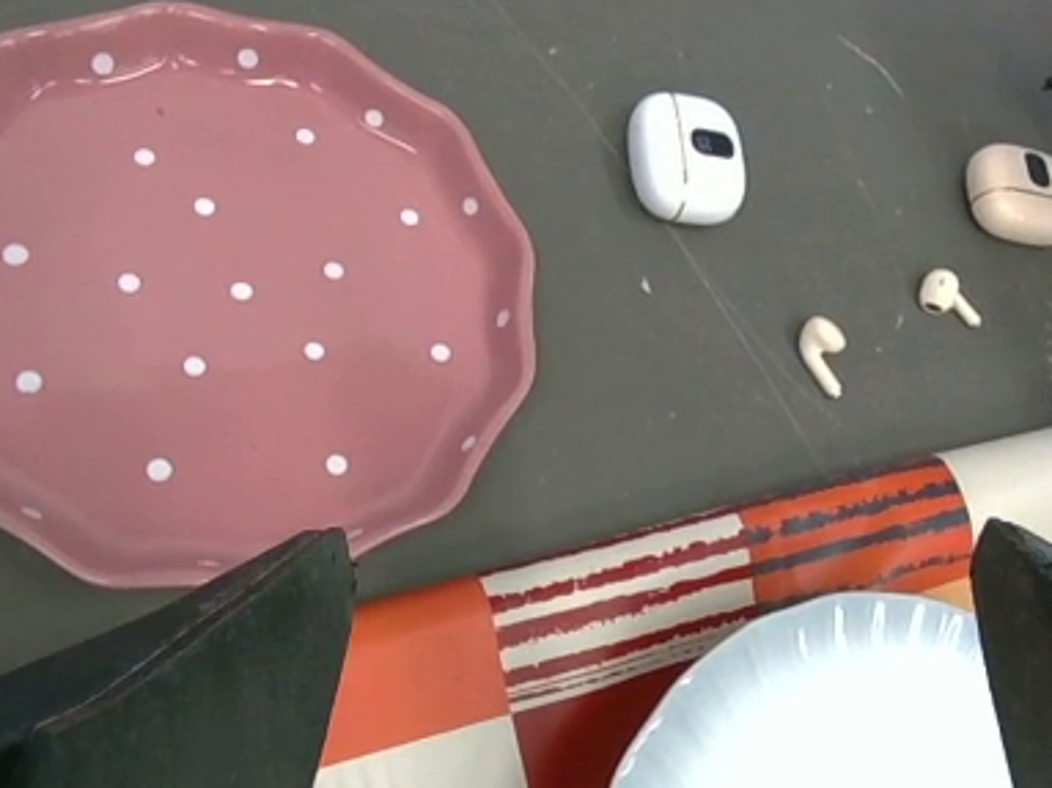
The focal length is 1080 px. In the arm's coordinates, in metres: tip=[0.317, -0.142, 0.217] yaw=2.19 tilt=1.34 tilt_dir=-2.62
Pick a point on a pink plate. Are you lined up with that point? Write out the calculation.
Pink plate: at (182, 303)
Where the gripper would land if lowered straight down: (421, 751)
Gap right in the image ≈ -0.088 m
Gap up in the image ≈ 0.127 m
Image right, in the arm's axes = (cos(yaw), sin(yaw)) = (cos(2.19), sin(2.19)) = (-0.580, 0.814)
Image up, in the arm's axes = (-sin(yaw), cos(yaw)) = (-0.814, -0.580)
Move = gap right × image right + gap up × image up = -0.088 × (-0.580, 0.814) + 0.127 × (-0.814, -0.580) = (-0.052, -0.145) m
New position = tip + move = (0.317, -0.142) + (-0.052, -0.145) = (0.265, -0.287) m
Length of the move = √((-0.052)² + (-0.145)²) = 0.154 m
Lined up (within 0.02 m)? 0.154 ≥ 0.02, so no
